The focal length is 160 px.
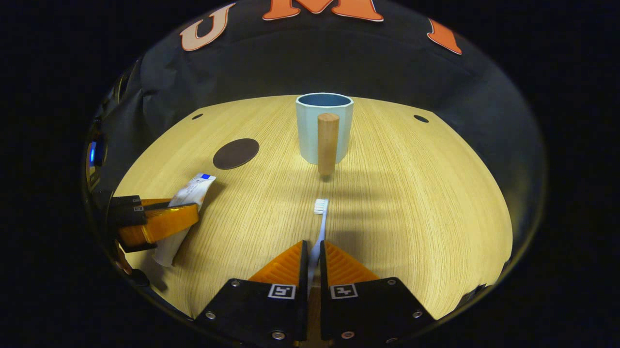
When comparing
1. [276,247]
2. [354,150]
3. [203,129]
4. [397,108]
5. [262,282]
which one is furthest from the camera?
[397,108]

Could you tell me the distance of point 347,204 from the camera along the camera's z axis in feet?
0.572

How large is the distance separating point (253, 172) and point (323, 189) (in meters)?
0.103

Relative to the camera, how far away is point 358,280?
0.075 meters

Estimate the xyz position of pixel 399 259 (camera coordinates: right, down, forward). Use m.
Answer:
(0.094, 0.097, 0.122)

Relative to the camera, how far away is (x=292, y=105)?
0.393 meters

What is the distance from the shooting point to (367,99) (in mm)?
440

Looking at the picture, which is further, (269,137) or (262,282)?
(269,137)

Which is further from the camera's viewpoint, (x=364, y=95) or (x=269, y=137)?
(x=364, y=95)

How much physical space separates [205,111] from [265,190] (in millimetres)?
540

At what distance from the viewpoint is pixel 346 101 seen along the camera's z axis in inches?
7.03

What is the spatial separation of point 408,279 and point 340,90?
1.858 feet

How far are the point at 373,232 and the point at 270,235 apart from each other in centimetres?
11.0

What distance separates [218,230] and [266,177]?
0.338 feet

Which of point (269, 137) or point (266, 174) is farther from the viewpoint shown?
point (269, 137)

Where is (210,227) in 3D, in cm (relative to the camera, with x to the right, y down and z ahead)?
(-12.3, 6.9, 15.3)

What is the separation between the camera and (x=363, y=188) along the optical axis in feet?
0.621

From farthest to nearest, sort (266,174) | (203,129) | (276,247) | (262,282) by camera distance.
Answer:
1. (203,129)
2. (266,174)
3. (276,247)
4. (262,282)

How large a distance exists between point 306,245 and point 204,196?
0.467 ft

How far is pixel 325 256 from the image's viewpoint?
0.358 ft

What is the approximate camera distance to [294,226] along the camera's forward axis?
0.158 metres

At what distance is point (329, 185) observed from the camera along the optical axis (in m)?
0.194

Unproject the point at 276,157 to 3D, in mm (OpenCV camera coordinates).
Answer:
(-53, -36, 234)
